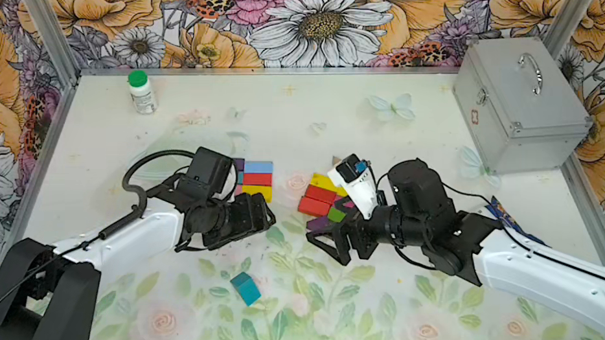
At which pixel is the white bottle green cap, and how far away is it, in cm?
(144, 100), 110.8 cm
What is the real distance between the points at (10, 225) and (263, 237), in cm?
53.1
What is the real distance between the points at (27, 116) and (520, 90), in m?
1.044
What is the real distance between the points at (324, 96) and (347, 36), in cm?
15.7
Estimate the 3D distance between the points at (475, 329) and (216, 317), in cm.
44.8
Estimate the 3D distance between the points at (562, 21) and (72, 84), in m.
1.203
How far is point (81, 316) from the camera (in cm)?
45.9
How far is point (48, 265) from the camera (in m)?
0.468
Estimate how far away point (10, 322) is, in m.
0.457
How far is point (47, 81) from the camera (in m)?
1.180
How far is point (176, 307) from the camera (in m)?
0.868
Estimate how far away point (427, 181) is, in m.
0.645
